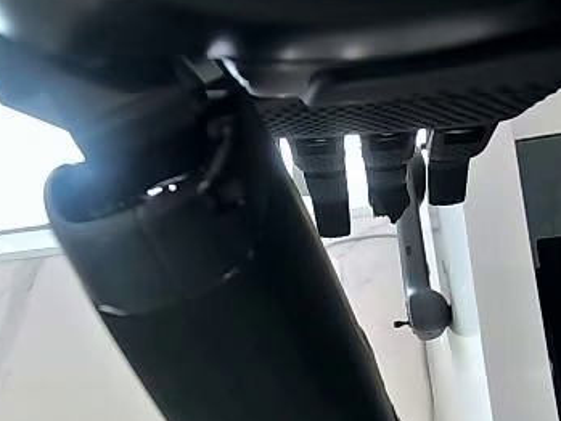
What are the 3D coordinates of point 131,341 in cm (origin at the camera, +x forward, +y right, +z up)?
(6.2, -1.9, -1.7)

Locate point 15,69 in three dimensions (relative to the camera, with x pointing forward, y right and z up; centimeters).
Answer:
(5.8, -2.9, 1.5)

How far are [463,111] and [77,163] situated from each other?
0.057m

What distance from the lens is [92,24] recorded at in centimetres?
5.2

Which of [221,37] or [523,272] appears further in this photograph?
[523,272]

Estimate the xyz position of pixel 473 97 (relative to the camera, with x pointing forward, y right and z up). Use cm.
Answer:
(6.5, 2.6, 1.5)

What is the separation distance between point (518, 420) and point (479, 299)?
0.076m

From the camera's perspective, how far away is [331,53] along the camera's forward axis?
54 millimetres

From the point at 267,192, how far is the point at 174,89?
16mm

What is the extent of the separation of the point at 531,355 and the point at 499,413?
4.1 centimetres

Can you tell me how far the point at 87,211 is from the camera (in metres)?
0.059

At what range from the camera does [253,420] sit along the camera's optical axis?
6.3cm

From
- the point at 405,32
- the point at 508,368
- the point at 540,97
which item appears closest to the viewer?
the point at 405,32

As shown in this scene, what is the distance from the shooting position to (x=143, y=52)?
5.4cm

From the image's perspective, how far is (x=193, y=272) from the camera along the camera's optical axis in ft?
0.191

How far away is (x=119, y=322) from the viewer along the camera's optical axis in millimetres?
61

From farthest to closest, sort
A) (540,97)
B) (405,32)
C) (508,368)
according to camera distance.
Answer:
(508,368), (540,97), (405,32)

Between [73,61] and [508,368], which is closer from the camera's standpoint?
[73,61]

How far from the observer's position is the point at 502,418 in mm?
277

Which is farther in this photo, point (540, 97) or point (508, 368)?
point (508, 368)

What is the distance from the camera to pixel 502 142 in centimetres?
31.7

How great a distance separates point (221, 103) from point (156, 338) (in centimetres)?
3.0
